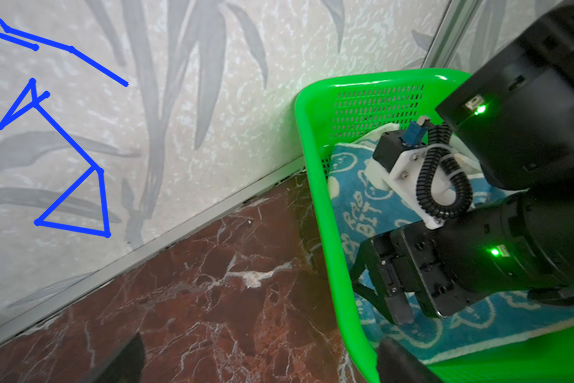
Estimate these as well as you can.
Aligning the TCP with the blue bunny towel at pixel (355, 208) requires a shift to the right.
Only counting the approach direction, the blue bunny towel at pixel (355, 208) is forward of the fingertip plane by 9 inches.
